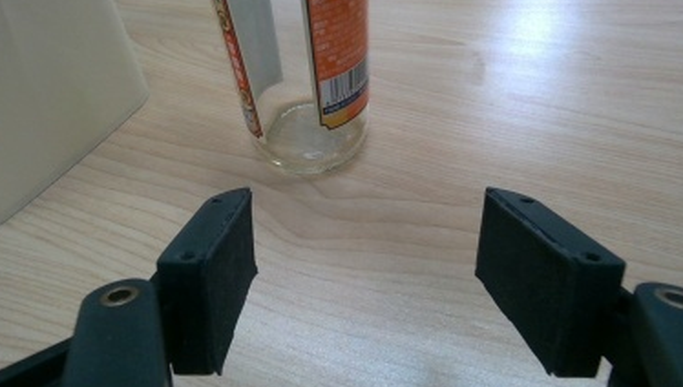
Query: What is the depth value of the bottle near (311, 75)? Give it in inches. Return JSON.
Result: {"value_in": 6.0}
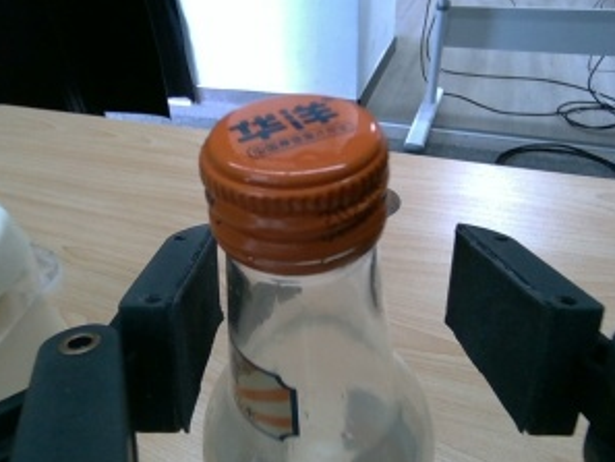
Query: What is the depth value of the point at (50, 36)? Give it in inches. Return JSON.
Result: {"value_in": 56.8}
